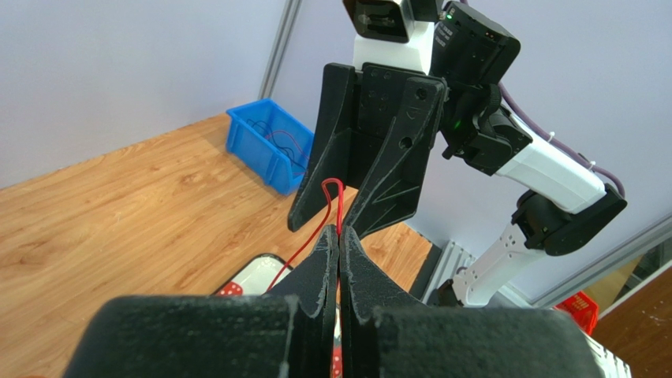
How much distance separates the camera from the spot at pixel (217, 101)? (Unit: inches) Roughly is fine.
37
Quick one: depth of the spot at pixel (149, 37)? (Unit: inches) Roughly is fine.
25
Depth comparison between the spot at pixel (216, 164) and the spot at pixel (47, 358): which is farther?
spot at pixel (216, 164)
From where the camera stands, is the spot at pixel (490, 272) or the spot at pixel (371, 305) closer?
spot at pixel (371, 305)
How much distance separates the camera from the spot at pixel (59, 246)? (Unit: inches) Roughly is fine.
22
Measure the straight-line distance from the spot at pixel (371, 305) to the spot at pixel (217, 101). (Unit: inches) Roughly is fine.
38
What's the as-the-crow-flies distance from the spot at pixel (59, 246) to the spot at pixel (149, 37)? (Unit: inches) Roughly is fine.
16
